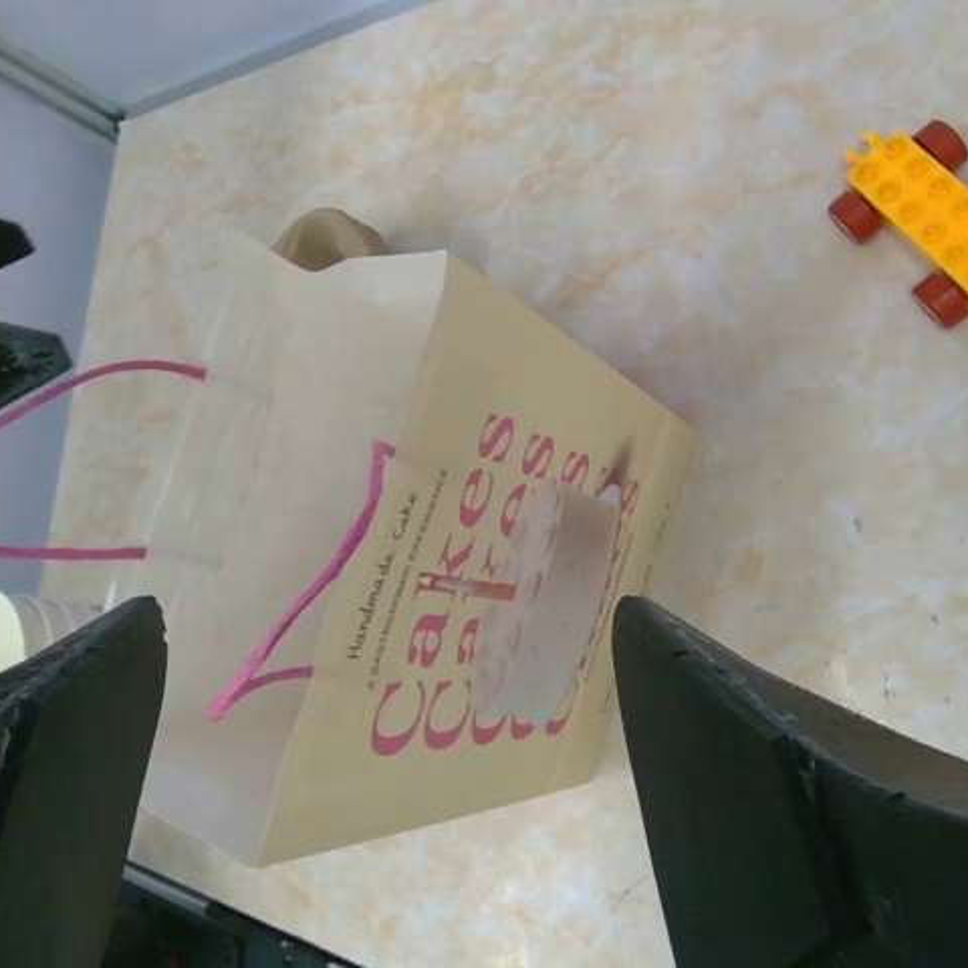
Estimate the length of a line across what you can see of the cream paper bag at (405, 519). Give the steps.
Physical size ≈ 20.3 cm
Endpoints: (305, 854), (479, 275)
Size in pixels = √((479 − 305)² + (854 − 275)²) = 605 px
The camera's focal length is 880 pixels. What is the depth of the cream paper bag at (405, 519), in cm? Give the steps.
Depth = focal length × physical size ÷ size in pixels = 880 × 20.3 ÷ 605 = 29.5 cm
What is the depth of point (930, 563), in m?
0.414
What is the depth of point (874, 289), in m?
0.451
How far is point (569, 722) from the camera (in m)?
0.448
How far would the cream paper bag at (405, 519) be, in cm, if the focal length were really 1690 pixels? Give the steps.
Depth = focal length × physical size ÷ size in pixels = 1690 × 20.3 ÷ 605 = 56.7 cm
